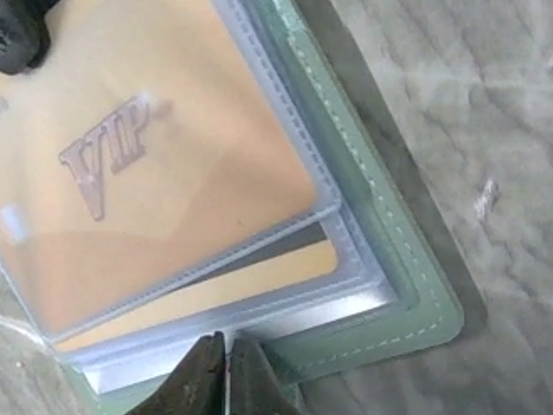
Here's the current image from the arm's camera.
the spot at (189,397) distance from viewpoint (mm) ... 105
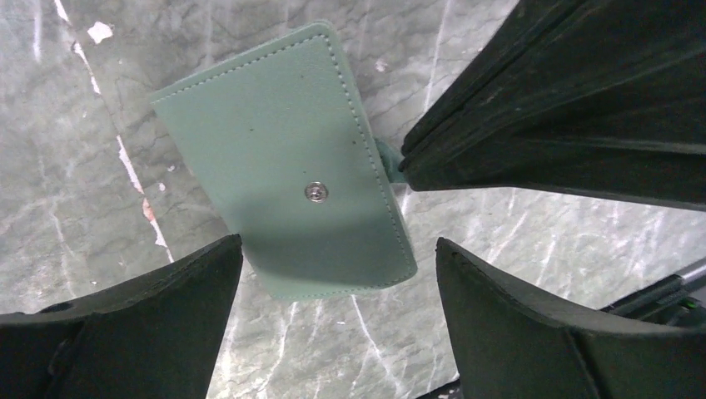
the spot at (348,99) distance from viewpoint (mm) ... 116
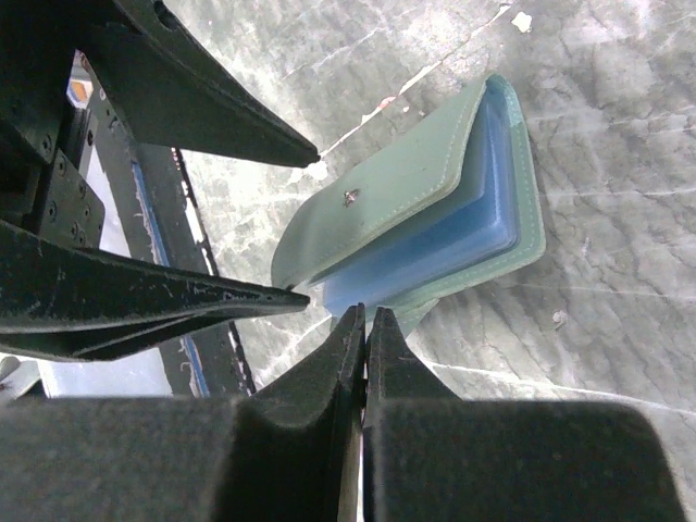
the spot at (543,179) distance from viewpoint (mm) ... 172
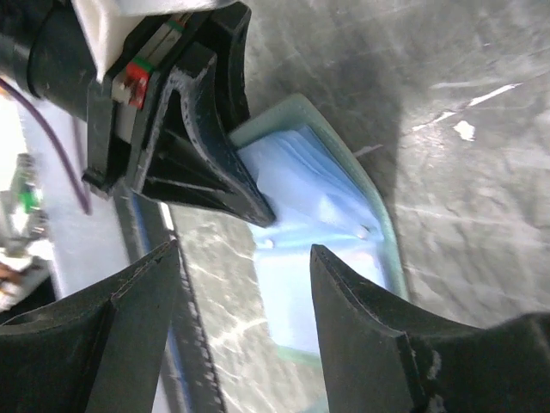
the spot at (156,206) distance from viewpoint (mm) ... 361
